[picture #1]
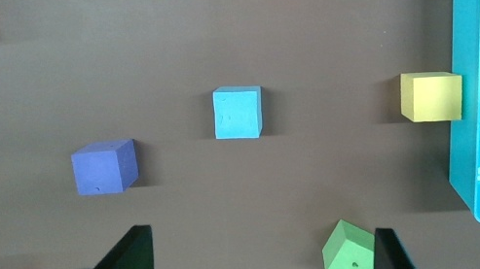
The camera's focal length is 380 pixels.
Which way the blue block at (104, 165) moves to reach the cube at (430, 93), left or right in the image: right.
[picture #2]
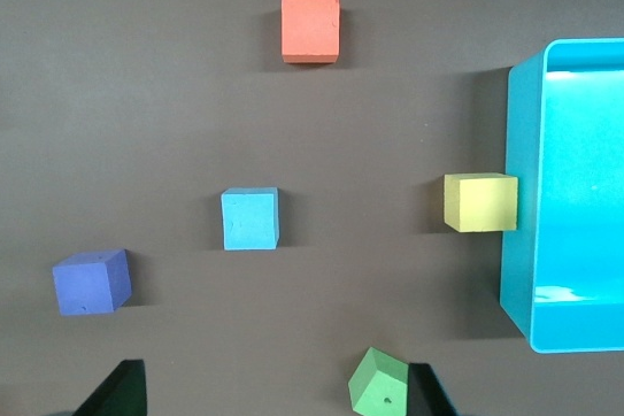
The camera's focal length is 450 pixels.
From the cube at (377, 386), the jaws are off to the left as seen in the photo.
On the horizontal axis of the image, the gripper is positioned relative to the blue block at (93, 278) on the right.
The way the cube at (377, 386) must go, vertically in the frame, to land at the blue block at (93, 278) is up.
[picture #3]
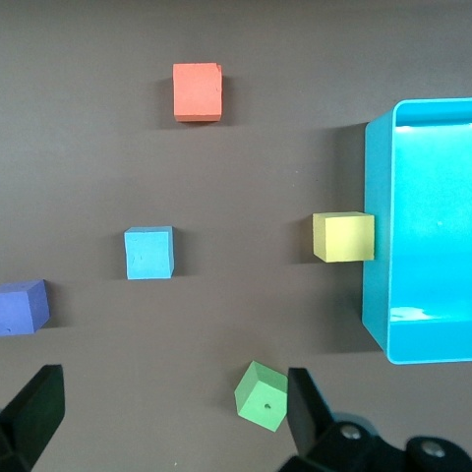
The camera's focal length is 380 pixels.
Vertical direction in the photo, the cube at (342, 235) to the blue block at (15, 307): down.
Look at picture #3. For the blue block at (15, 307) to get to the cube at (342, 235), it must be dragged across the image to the right.
